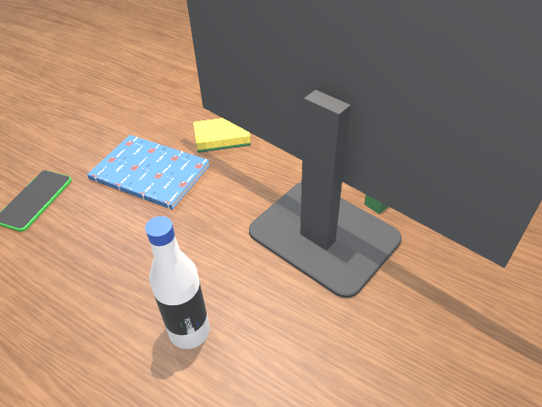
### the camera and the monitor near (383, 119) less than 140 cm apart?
yes

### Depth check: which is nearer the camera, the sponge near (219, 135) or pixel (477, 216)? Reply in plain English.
Comparing how far the sponge near (219, 135) and pixel (477, 216) are from the camera, the nearer is pixel (477, 216).

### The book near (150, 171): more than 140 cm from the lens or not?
no

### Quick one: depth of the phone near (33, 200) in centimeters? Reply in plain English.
The range from the camera to the phone near (33, 200) is 89.0 cm.

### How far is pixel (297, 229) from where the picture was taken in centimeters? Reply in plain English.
The distance between the lens and pixel (297, 229) is 82.3 cm.

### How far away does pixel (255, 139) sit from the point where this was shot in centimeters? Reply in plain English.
Pixel (255, 139) sits 100.9 cm from the camera.

